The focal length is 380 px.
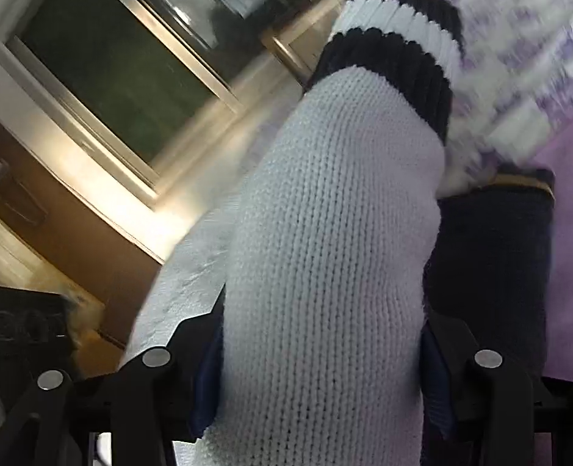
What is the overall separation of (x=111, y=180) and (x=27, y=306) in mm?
1472

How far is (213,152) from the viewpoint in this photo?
1.48 metres

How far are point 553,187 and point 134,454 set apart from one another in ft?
0.82

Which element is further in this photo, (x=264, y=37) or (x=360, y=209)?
(x=264, y=37)

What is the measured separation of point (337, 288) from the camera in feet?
0.28

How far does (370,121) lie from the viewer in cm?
10.5

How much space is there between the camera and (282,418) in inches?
2.99

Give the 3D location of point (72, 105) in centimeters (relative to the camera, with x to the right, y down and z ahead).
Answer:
(-99.5, -54.4, 143.7)

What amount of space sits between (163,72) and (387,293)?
1.58 meters

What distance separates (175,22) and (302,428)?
1561mm

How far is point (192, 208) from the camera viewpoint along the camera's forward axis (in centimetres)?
161.3

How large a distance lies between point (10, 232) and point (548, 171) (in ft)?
5.00

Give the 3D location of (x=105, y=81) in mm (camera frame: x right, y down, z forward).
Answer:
(-817, -635, 1416)

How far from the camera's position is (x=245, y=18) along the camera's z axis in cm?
129.3

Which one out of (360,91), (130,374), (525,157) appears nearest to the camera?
(130,374)

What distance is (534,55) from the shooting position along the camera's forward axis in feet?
0.95

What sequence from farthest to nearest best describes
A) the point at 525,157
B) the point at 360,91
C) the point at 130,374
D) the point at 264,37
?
1. the point at 264,37
2. the point at 525,157
3. the point at 360,91
4. the point at 130,374

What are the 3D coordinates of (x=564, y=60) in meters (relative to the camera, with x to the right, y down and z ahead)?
(0.259, -0.156, 0.251)

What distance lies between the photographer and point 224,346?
91mm

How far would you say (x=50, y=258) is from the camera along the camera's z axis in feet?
4.05

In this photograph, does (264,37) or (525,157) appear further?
(264,37)

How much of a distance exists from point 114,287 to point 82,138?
660mm
